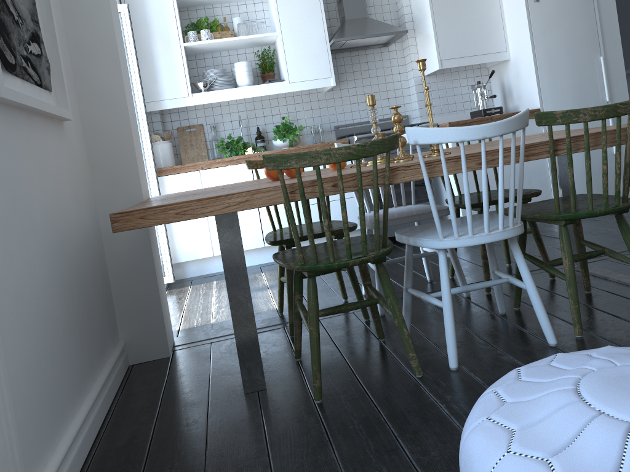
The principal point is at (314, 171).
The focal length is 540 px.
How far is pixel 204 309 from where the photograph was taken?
318cm

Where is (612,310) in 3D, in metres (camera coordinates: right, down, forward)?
(1.19, 0.55, 2.16)

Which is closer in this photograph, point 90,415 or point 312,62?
point 90,415

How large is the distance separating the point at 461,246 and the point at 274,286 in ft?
6.09

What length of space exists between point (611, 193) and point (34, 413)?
14.3ft

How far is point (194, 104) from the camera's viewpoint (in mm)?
4281

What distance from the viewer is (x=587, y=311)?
86.1 inches

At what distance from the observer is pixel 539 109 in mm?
4287

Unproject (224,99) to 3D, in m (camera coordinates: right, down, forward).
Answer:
(-0.72, -0.58, 4.32)

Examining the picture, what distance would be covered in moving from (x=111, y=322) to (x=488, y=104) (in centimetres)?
383

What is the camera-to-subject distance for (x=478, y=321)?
2.28 metres

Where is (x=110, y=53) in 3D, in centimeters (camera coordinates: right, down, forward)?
(-90, -52, 239)

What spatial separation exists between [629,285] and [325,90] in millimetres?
2977

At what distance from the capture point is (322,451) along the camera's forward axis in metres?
1.47

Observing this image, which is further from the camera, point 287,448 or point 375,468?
point 287,448

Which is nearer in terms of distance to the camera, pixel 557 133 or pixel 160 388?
pixel 160 388

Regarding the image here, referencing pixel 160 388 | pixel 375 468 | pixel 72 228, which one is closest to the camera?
pixel 375 468

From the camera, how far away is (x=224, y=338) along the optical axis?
2.58m

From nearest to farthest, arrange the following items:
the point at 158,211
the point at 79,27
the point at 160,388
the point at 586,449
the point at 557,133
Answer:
1. the point at 586,449
2. the point at 158,211
3. the point at 160,388
4. the point at 79,27
5. the point at 557,133

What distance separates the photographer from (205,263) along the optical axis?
4241mm

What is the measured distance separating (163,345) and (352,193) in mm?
2253

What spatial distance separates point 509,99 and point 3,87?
415 cm

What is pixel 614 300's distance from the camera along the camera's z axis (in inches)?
89.0
